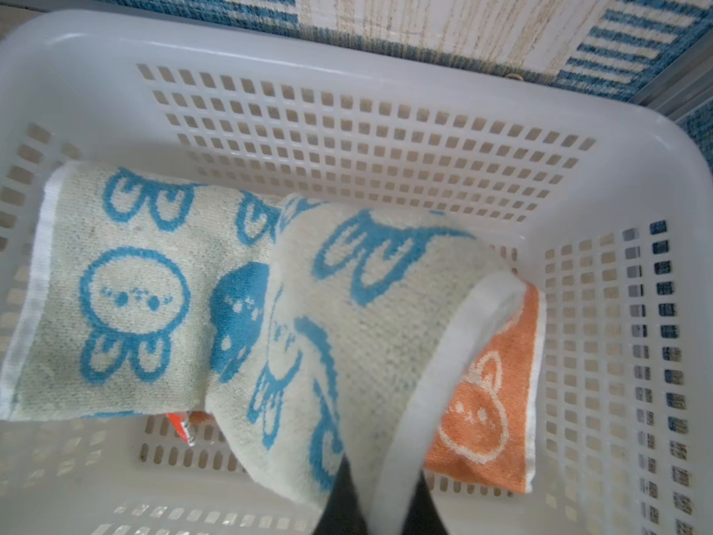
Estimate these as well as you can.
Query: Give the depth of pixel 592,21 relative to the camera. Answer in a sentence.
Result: Relative to the camera, pixel 592,21 sits at a depth of 9.1 inches.
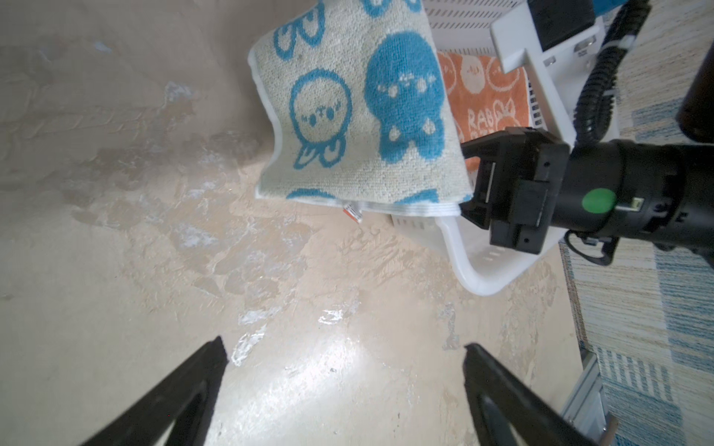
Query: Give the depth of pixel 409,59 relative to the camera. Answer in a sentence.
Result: Relative to the camera, pixel 409,59 sits at a depth of 5.3 inches.
